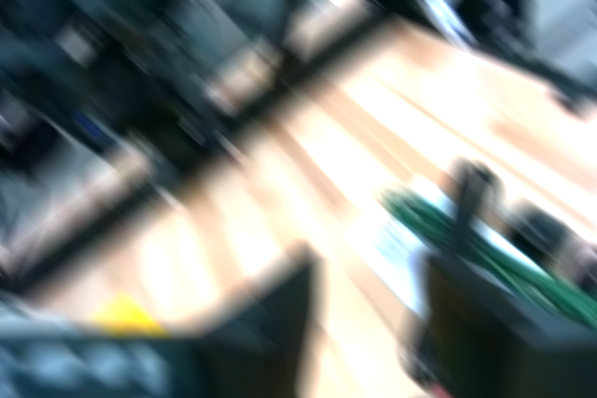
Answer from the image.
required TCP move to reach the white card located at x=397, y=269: Right by 34 millimeters / down by 89 millimeters / forward by 149 millimeters
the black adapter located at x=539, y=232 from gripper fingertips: 197 millimeters
